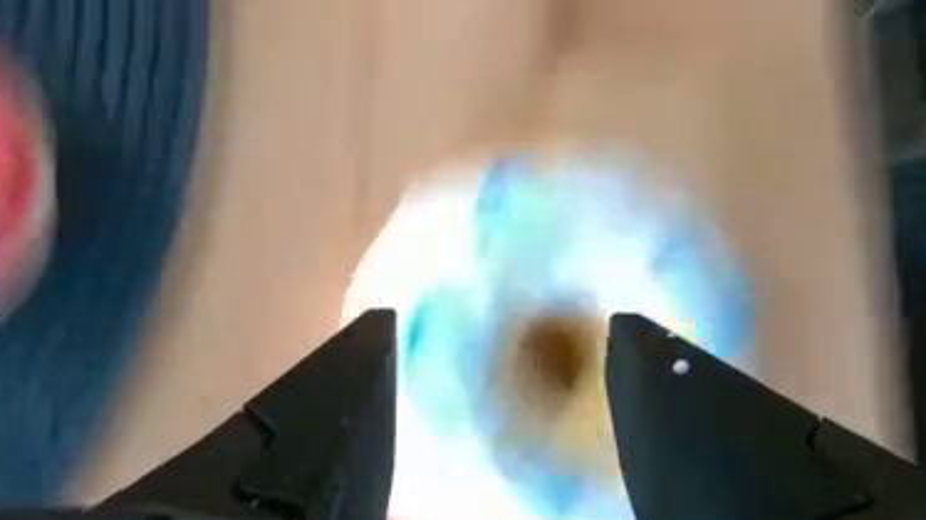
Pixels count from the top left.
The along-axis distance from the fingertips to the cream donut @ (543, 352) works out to 54 mm.
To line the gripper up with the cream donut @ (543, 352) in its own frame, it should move 11 mm to the right and 30 mm down.
